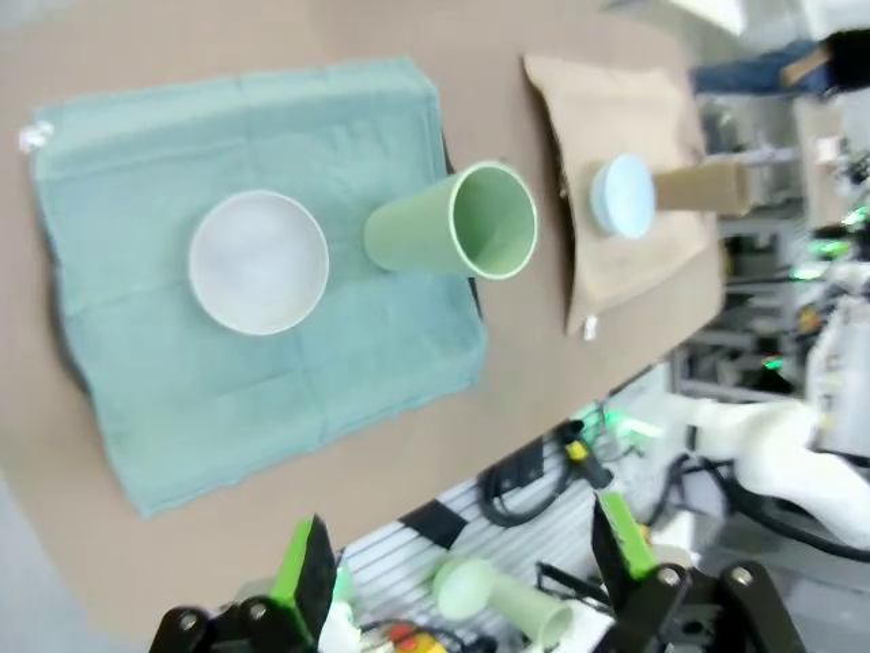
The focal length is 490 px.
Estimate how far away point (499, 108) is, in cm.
60.1
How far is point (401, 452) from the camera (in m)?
0.574
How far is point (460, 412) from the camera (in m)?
0.630
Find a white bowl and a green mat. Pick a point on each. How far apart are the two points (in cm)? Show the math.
White bowl: pixel (258, 263), depth ≈ 40.4 cm
Green mat: pixel (272, 366), depth ≈ 43.9 cm
Gap across the image ≈ 9.1 cm
Depth gap = 43.9 − 40.4 = 3.5 cm
Straight-line distance = √(gap across the image² + depth gap²) = √(9.1² + 3.5²) = 9.7 cm
